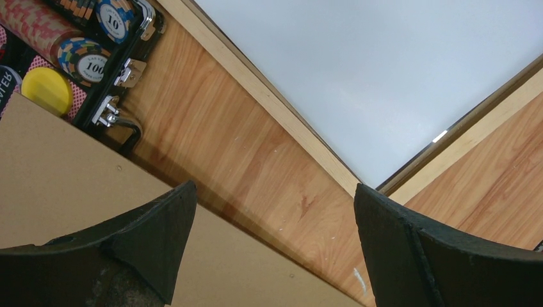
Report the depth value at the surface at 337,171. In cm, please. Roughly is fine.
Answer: Roughly 25cm from the viewpoint.
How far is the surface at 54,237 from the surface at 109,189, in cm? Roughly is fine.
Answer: About 8cm, straight-line.
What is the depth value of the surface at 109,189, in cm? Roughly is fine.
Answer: It's roughly 26cm from the lens.
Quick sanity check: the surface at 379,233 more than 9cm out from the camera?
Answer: yes
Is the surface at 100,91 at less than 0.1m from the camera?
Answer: no
